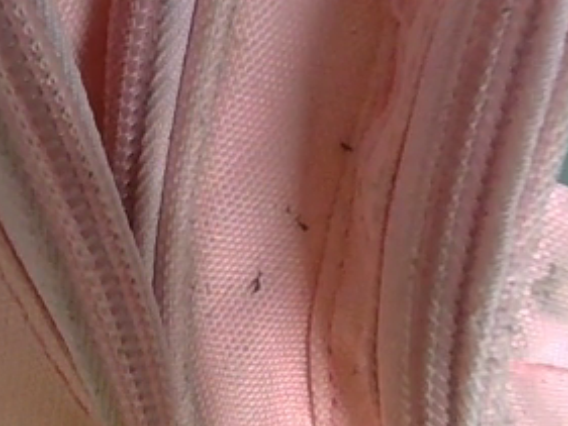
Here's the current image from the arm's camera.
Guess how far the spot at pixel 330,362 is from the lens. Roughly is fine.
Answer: 0.12 metres.
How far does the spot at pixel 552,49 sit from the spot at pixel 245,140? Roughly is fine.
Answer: 0.04 metres.
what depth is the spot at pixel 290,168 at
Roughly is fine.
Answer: 0.11 metres.
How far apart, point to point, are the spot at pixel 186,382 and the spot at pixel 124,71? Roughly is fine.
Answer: 0.04 metres.
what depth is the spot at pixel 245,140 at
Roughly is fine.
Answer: 0.11 metres.
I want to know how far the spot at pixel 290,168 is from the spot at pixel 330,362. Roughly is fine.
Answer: 0.03 metres.
